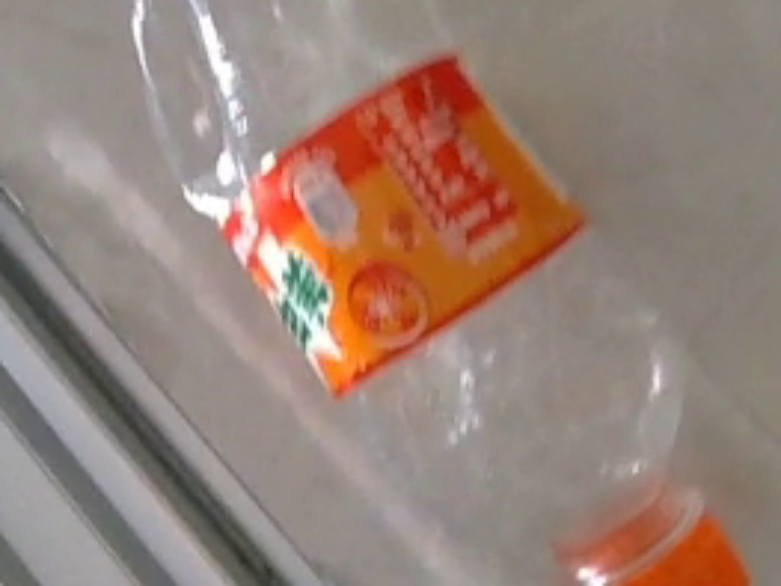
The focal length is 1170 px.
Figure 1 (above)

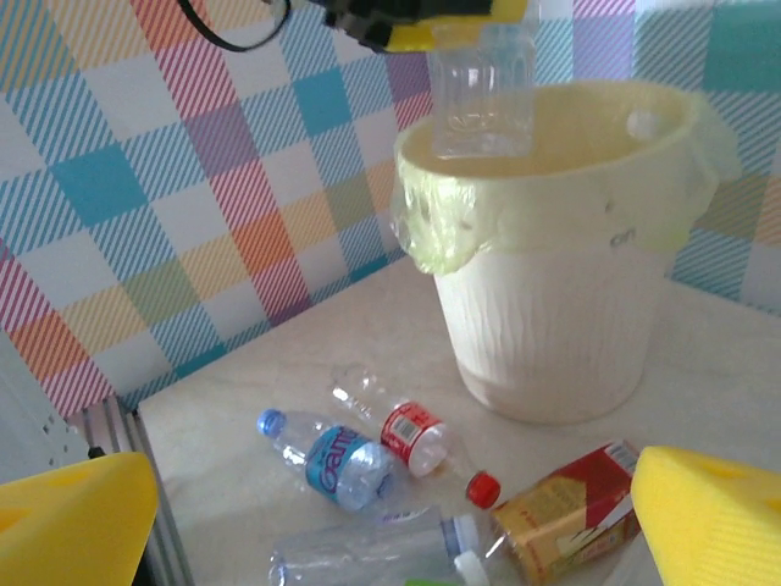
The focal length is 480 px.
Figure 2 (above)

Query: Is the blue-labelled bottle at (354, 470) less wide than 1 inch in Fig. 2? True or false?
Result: False.
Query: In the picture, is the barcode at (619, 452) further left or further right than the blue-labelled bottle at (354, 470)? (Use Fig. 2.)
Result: right
